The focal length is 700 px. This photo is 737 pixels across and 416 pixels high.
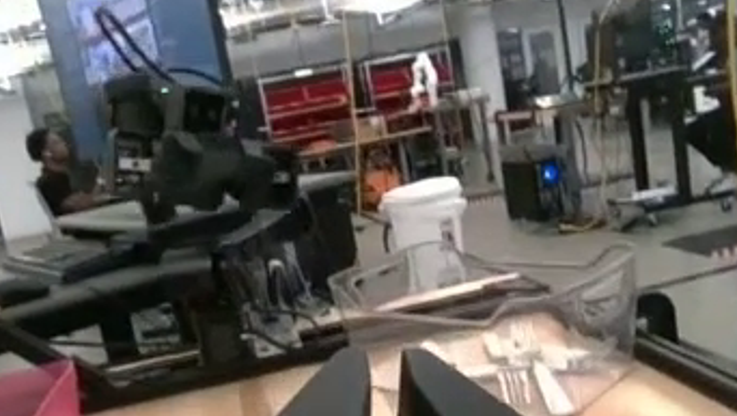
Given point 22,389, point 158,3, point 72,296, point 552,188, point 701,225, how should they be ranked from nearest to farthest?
point 22,389 → point 72,296 → point 158,3 → point 701,225 → point 552,188

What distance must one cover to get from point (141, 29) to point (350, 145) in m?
3.810

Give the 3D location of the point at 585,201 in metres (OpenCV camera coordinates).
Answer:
(1.433, -0.035, 4.790)

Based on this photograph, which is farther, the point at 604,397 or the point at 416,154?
the point at 416,154

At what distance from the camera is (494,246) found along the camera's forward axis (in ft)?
14.487

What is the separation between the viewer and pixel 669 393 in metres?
0.567

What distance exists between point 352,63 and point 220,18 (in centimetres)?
394.3

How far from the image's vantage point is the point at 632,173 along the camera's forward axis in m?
4.775

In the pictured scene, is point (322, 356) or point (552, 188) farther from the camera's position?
point (552, 188)

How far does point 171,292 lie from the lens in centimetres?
74.5

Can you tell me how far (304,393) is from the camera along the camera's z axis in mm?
85

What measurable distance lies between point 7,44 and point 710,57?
4.375 meters

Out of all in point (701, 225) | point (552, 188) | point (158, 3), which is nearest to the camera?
point (158, 3)

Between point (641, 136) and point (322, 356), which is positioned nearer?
point (322, 356)

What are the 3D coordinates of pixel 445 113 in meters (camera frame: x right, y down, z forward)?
(0.540, -0.676, 5.166)

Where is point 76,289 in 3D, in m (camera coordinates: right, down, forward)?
(-0.462, 0.129, 1.065)

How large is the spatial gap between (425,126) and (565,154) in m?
1.021

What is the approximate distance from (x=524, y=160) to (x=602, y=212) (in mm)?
610

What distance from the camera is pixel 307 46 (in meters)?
5.026

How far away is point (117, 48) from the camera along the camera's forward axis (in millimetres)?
1314

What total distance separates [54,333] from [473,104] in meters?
4.409

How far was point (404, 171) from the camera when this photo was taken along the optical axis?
17.133 feet

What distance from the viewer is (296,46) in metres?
5.011
